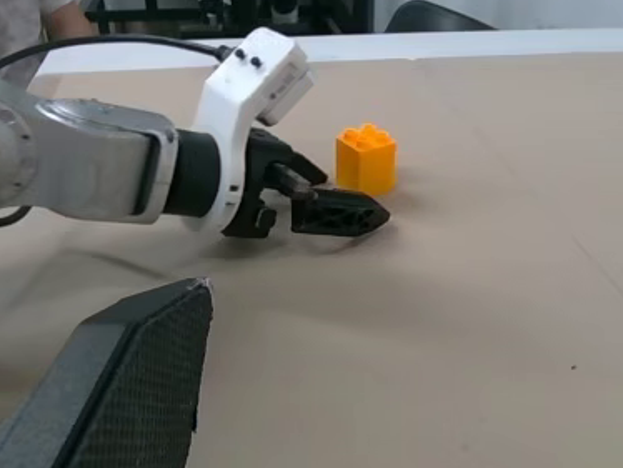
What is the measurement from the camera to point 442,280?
366 millimetres

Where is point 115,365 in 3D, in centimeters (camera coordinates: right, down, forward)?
(-2.0, 1.4, 7.1)

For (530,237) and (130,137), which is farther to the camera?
(530,237)

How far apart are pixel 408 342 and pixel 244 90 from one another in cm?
15.5

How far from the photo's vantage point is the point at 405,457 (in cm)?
26.3

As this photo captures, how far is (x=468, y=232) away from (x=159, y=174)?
0.628 ft

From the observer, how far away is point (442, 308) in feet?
1.131

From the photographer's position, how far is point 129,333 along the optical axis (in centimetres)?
7.6

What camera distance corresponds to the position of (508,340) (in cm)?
32.2

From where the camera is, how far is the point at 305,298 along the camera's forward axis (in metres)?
0.354

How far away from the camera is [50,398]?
0.222 ft

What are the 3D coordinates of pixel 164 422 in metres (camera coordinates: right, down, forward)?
(-0.017, 0.023, 0.082)

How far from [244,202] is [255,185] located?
0.011 meters

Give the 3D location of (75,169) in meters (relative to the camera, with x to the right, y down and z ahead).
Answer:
(-0.109, -0.030, 0.322)

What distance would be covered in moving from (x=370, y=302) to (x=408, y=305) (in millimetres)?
20

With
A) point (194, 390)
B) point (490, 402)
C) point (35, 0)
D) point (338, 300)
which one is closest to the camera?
point (194, 390)

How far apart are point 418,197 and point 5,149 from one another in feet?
0.840

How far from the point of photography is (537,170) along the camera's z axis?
0.486 m

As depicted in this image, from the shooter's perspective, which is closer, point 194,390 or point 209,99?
point 194,390

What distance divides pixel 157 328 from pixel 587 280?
33.4 cm

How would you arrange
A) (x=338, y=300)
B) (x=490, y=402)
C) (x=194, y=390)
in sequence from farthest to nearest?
(x=338, y=300) > (x=490, y=402) > (x=194, y=390)

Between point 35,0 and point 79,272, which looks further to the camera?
point 35,0

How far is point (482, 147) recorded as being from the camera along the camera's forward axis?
0.523m
